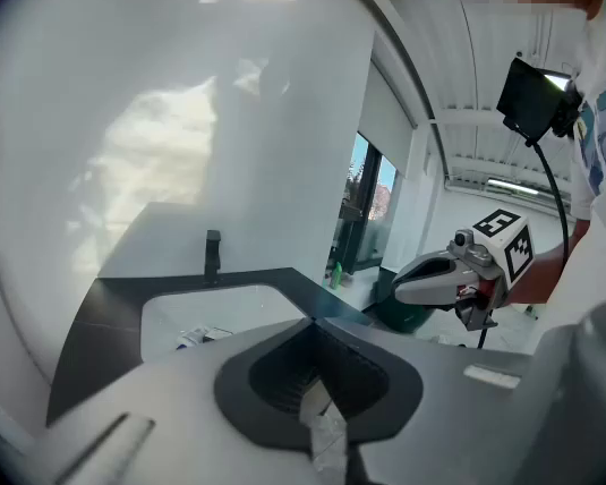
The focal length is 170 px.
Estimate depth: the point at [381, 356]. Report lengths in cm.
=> Roughly 6 cm
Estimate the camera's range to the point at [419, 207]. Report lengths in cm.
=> Roughly 213 cm
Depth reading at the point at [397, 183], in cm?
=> Roughly 192 cm
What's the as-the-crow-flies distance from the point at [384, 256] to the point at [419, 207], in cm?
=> Roughly 92 cm
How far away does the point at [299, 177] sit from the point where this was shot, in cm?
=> Roughly 74 cm
